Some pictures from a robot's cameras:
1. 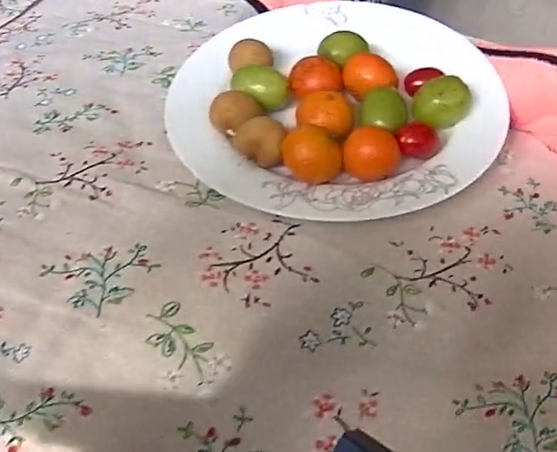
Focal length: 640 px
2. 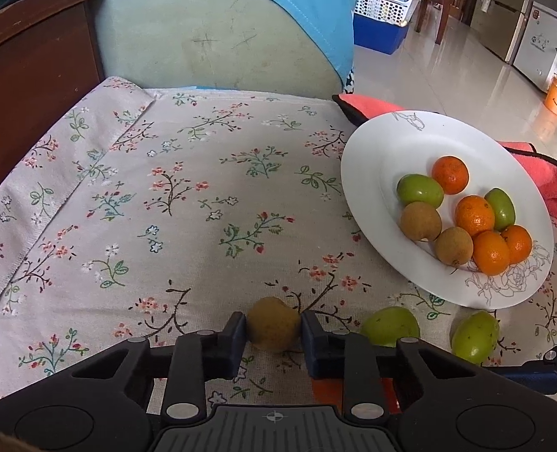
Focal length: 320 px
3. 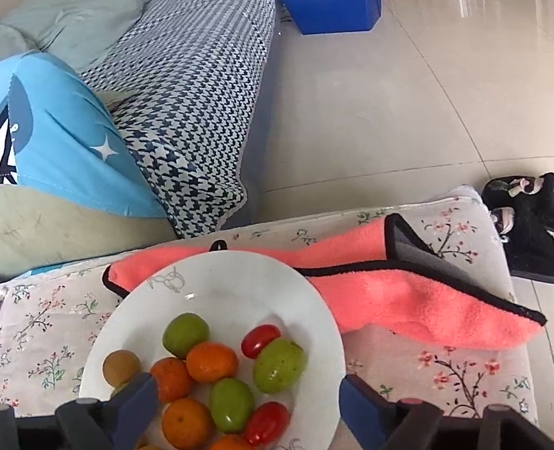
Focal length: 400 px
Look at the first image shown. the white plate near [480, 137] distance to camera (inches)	13.7
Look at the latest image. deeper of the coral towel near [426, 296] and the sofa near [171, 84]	sofa
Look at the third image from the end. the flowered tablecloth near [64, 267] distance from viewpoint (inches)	12.1
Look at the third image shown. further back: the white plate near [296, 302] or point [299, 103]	point [299, 103]
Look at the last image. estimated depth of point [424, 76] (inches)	44.5
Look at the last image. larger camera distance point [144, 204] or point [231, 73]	point [231, 73]
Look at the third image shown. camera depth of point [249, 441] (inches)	8.0
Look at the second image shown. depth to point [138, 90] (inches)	12.7
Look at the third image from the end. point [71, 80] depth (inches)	17.4
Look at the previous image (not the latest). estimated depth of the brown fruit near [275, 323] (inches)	5.4
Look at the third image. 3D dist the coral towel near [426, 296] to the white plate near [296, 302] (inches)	3.4
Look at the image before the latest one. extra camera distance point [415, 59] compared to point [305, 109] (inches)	45.4
